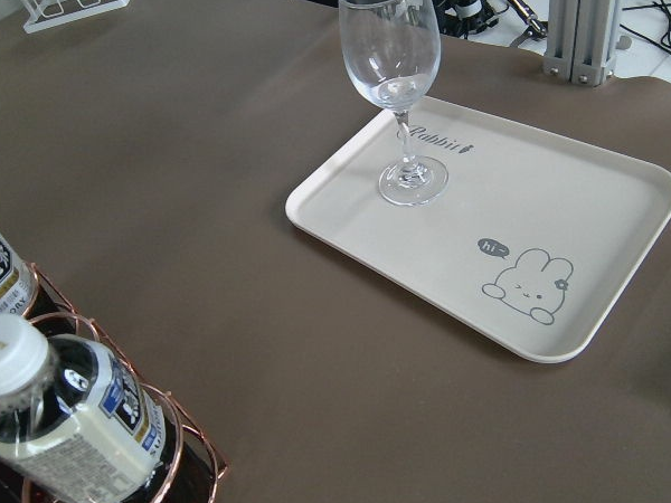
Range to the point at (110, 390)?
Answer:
240 mm
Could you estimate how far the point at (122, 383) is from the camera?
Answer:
249 mm
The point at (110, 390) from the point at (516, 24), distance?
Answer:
840 mm
